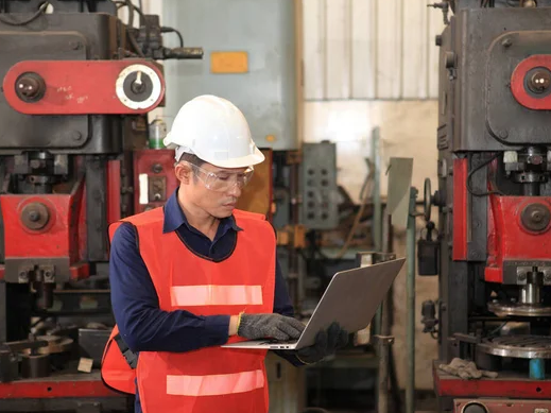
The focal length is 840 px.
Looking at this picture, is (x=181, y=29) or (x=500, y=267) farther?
(x=181, y=29)

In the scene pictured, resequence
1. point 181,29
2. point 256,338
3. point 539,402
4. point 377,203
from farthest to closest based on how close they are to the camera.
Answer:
point 377,203 > point 181,29 > point 539,402 > point 256,338

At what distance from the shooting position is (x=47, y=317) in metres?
3.72

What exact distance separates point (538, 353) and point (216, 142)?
1.42 m

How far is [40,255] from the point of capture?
2973 millimetres

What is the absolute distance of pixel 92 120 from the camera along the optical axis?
300 cm

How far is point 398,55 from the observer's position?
16.0 feet

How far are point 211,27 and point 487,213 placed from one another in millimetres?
1723

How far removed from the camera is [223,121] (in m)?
2.02

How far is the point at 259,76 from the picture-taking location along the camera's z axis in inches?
159

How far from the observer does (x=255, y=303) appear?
2047 mm

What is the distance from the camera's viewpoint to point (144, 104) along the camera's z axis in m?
2.90

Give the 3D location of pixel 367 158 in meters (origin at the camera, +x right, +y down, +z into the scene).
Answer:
(0.54, -0.28, 4.91)

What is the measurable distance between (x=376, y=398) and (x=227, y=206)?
3308 mm

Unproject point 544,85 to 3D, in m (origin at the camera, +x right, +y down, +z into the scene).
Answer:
(0.88, -0.40, 2.76)

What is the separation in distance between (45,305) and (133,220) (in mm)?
1259

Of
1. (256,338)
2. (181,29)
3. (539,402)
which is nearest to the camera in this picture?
(256,338)

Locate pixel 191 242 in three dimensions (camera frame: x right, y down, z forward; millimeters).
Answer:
(-199, 86, 2010)

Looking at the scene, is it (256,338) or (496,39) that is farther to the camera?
(496,39)

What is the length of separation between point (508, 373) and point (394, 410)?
6.43 feet

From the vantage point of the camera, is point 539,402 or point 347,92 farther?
point 347,92

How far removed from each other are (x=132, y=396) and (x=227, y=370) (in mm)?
1070

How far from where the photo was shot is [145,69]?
2893mm
